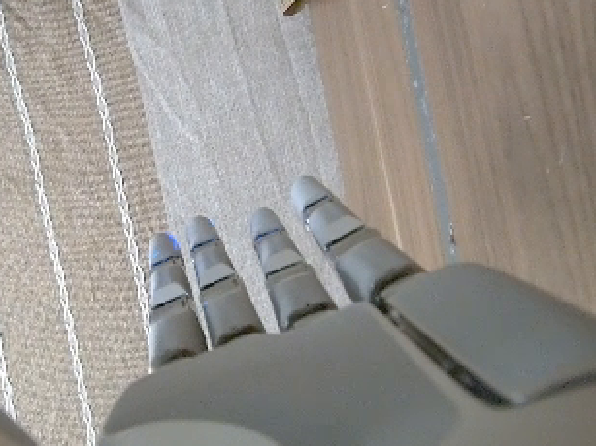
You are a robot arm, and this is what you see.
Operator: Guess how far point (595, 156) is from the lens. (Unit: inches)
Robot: 7.2 inches, roughly.
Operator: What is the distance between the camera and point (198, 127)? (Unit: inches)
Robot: Depth: 21.1 inches.
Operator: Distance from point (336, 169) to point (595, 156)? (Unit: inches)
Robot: Around 15.3 inches.
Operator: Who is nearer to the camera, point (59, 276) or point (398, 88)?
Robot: Point (398, 88) is nearer.
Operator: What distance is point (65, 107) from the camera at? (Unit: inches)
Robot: Close to 20.1 inches.
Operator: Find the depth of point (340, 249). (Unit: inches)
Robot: 5.0 inches from the camera.
